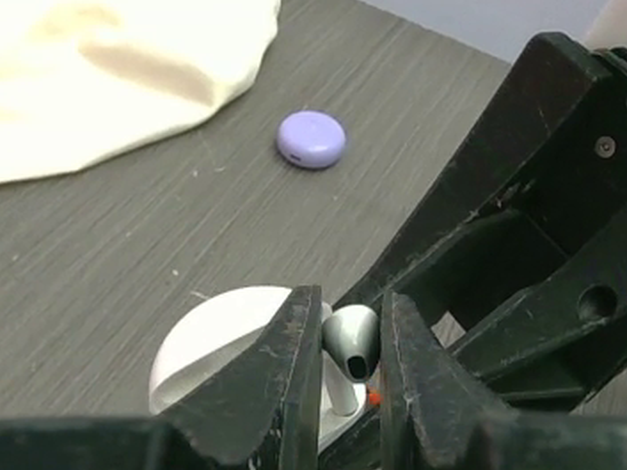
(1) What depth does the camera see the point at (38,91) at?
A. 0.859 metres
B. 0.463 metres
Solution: B.
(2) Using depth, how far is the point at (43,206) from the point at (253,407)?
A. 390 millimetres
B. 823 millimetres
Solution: A.
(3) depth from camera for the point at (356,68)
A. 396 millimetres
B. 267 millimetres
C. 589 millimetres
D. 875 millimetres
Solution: C.
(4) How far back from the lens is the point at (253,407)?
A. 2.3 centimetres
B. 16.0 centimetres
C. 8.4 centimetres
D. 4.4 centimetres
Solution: C.
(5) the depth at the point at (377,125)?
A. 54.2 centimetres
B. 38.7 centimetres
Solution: A.
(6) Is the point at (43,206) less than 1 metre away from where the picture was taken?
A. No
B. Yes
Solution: B.
